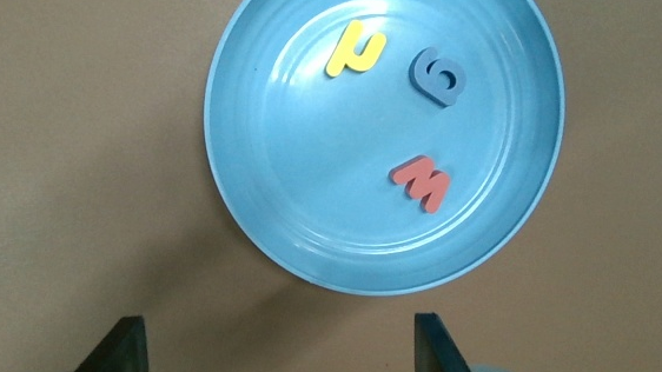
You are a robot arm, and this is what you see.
<question>If a gripper can open just wide enough to grasp the red zigzag letter, can it open wide enough to grasp the blue plate @ (x=306, y=144)?</question>
<answer>No</answer>
<question>Suppose a drawer is sized exactly for the red zigzag letter. Could the blue plate @ (x=306, y=144) go in it?</question>
<answer>No</answer>
